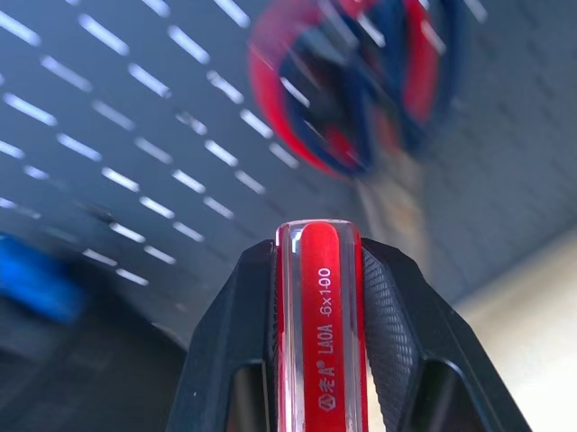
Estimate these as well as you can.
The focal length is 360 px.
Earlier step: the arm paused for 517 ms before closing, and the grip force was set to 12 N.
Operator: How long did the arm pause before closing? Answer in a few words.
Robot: 517 ms
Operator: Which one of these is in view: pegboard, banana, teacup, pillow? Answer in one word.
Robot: Pegboard
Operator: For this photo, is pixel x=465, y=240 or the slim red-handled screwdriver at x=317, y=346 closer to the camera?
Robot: slim red-handled screwdriver at x=317, y=346
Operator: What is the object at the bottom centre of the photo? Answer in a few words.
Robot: A screwdriver with a red and clear handle
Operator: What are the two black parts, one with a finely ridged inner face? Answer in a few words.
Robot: The gripper's fingers
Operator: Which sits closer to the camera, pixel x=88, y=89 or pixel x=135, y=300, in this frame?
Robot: pixel x=88, y=89
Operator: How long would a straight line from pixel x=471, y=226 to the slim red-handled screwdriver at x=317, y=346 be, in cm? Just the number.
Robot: 20.9
